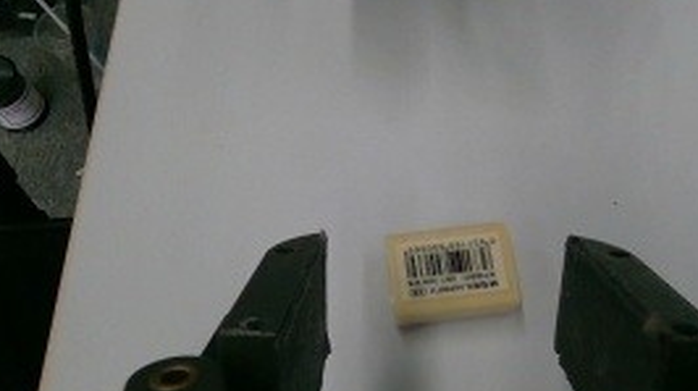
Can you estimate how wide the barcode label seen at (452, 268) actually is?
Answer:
15 millimetres
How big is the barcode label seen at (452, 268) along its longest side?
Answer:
26 millimetres
